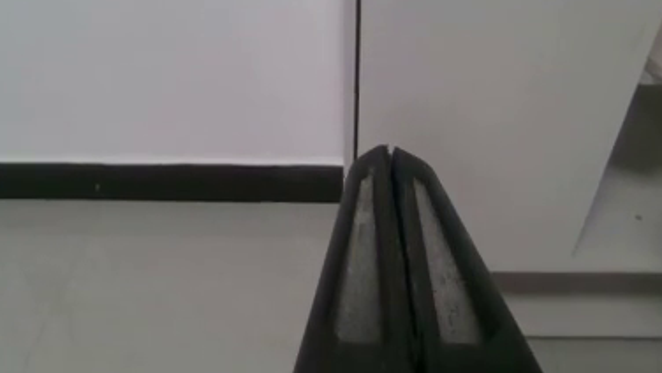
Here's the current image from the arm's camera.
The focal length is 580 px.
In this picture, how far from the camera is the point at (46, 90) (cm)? 85.0 centimeters
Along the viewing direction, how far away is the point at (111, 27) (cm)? 78.5 centimeters
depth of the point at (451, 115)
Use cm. 52.4 centimeters
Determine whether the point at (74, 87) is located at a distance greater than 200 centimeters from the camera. no
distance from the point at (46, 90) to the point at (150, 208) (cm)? 23.7 centimeters
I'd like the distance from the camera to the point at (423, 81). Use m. 0.501 meters
